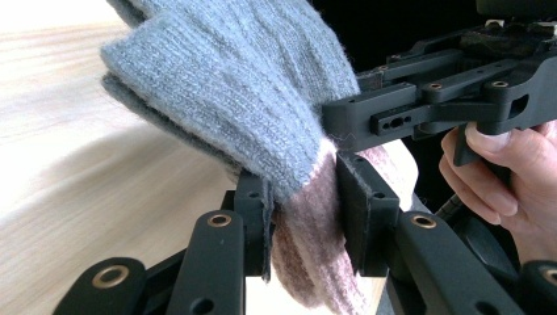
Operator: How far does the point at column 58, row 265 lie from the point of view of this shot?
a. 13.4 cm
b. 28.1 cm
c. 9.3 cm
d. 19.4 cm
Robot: a
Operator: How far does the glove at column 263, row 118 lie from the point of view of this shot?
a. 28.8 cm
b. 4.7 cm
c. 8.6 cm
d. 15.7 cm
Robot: c
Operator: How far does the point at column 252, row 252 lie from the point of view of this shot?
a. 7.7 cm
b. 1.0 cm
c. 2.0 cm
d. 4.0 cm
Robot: a
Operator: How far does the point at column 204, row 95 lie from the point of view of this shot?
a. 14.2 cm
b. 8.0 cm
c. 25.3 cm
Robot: b
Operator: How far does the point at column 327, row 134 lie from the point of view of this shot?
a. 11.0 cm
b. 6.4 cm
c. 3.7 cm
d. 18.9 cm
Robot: a
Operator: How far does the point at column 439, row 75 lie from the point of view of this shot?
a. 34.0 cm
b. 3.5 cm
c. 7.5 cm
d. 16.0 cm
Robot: d
